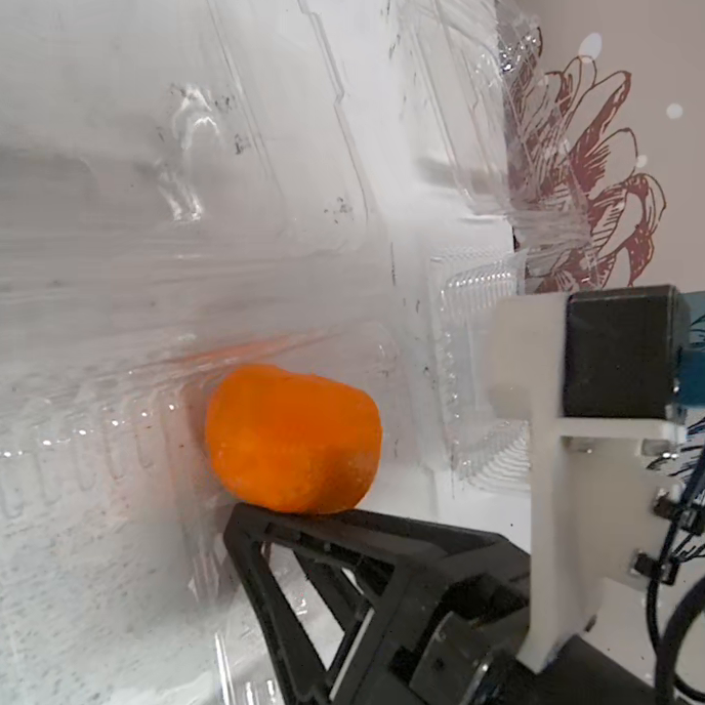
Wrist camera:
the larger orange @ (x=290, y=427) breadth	59 mm.
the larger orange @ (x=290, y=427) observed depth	218 mm.
